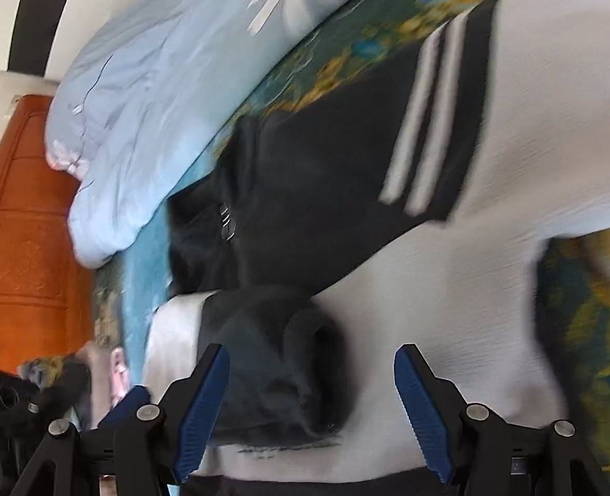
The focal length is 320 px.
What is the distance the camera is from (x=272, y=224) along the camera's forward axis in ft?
0.790

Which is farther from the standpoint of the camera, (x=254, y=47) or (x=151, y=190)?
(x=151, y=190)

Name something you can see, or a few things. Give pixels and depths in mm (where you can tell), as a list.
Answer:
- pale blue daisy duvet (218, 45): 341 mm
- orange wooden headboard (25, 243)
- dark cuff (291, 368): 156 mm

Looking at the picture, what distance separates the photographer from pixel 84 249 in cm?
67.6

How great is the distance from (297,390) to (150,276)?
17.22 inches

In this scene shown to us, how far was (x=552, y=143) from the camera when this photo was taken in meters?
0.111

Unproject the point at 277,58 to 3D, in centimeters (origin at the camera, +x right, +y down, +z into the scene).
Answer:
(-2.9, -19.6, 28.9)

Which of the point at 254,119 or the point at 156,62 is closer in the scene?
the point at 254,119

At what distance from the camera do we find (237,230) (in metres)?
0.281

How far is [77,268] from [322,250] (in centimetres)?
117.7

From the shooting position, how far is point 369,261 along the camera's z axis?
17.8 cm

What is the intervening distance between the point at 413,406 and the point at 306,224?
0.147 meters

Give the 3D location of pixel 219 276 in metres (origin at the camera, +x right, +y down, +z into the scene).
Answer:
(-0.082, 0.027, 0.301)

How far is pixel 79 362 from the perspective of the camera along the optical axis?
1.848 feet

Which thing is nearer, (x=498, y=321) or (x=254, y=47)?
(x=498, y=321)

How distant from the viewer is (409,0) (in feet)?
0.605

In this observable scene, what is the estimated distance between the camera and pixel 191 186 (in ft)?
1.101

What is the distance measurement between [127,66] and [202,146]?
479 millimetres
